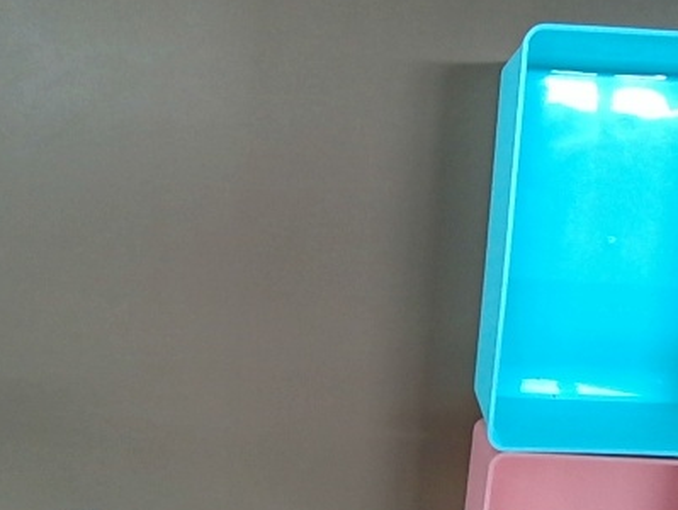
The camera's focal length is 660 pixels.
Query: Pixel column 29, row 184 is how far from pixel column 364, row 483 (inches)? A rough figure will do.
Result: about 16 in
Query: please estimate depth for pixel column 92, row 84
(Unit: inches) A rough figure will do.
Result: about 23 in
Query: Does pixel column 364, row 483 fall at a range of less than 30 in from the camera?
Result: yes
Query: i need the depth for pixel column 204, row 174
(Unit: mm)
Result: about 581 mm
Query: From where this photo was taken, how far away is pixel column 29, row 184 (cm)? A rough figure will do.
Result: about 58 cm
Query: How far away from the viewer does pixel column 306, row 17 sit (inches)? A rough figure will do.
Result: about 22 in
